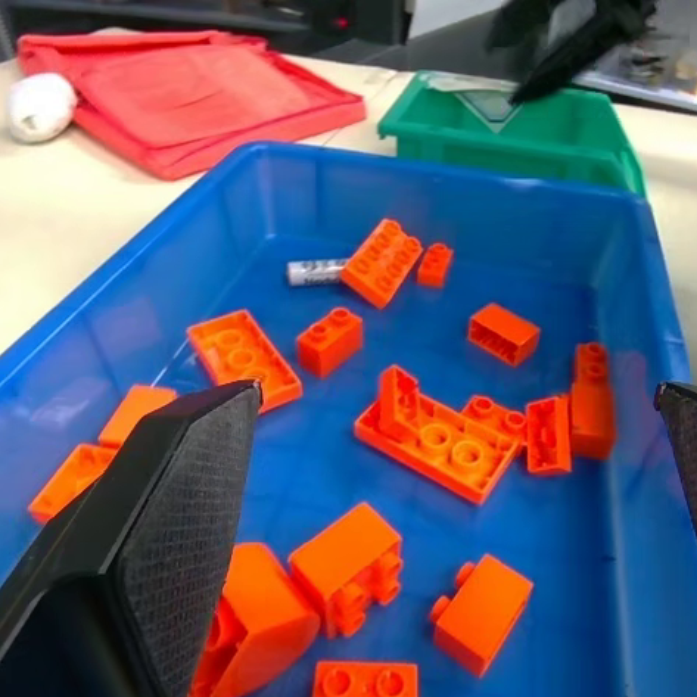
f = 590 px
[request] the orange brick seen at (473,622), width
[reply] I'd put it at 1.9 centimeters.
